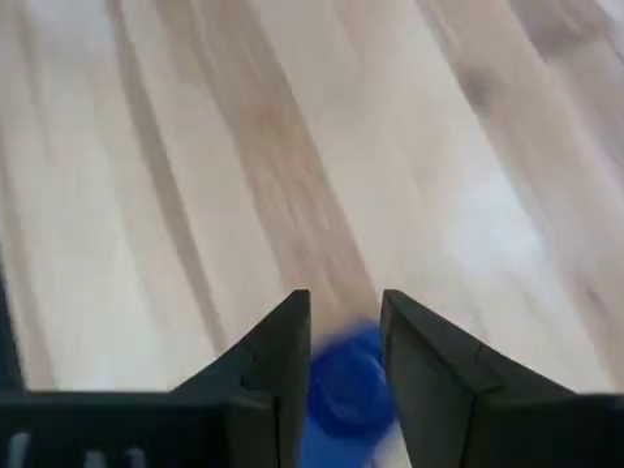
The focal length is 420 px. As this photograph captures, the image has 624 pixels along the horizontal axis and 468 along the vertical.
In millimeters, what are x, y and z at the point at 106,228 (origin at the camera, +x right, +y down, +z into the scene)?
(-133, -3, 271)

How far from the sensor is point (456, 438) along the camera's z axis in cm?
6.3

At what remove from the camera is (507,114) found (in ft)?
0.74

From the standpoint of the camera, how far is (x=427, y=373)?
0.07 meters

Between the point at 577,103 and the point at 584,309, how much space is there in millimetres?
105

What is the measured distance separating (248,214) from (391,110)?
0.10 metres

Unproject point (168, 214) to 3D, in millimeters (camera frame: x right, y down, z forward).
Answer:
(-89, -12, 262)

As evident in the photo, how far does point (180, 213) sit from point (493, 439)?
0.24m

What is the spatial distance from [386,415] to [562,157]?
15.8 centimetres

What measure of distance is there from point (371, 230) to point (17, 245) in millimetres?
242

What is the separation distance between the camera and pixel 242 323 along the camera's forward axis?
0.24 metres

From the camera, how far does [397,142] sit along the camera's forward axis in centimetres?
23.6

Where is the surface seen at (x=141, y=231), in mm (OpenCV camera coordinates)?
(-108, -2, 265)

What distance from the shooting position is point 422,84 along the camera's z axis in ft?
0.78

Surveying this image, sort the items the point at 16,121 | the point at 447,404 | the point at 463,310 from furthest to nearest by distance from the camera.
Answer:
the point at 16,121
the point at 463,310
the point at 447,404

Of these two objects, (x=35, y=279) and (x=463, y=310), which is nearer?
(x=463, y=310)

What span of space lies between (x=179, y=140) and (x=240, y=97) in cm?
4.8

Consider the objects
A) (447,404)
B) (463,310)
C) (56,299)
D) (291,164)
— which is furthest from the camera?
(56,299)

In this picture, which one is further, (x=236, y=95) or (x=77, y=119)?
(x=77, y=119)

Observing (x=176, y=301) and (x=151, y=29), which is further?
(x=151, y=29)

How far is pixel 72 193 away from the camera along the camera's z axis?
0.28m

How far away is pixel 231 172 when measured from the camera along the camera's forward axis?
25.7cm

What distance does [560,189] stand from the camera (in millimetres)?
212
